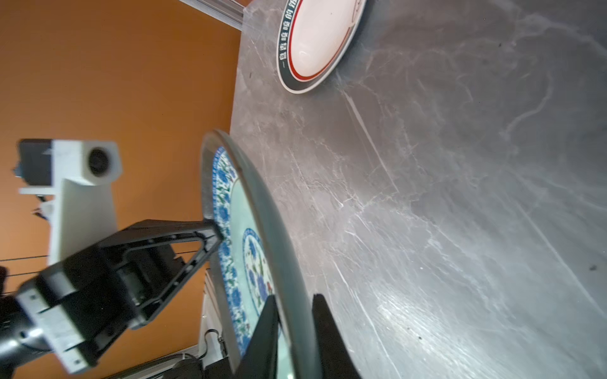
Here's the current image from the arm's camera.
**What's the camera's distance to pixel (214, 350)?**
about 0.571 m

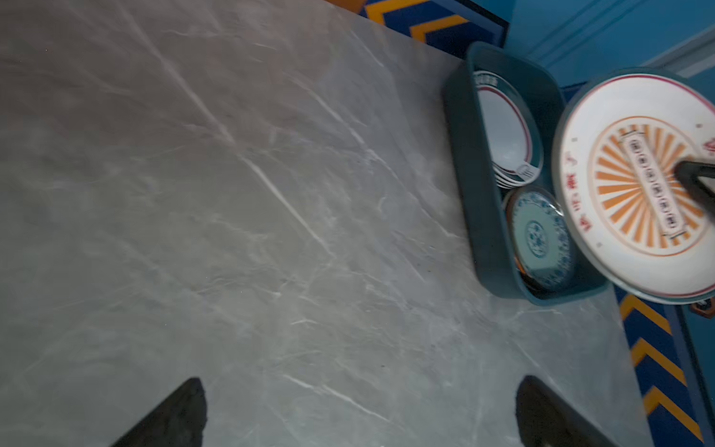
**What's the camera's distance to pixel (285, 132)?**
about 0.349 m

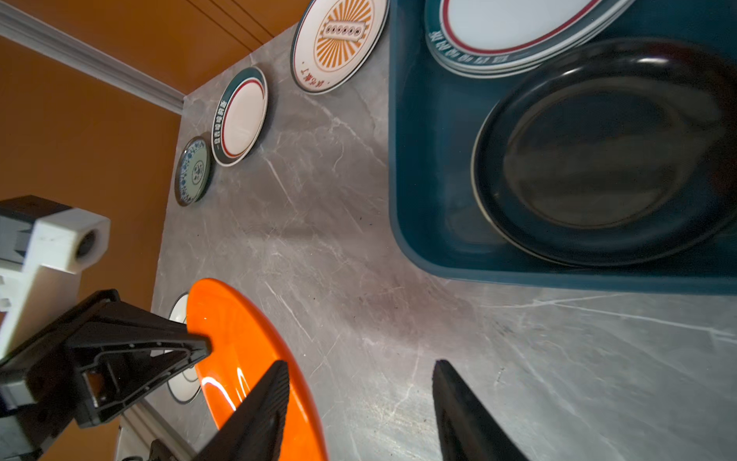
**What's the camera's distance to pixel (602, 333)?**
about 0.197 m

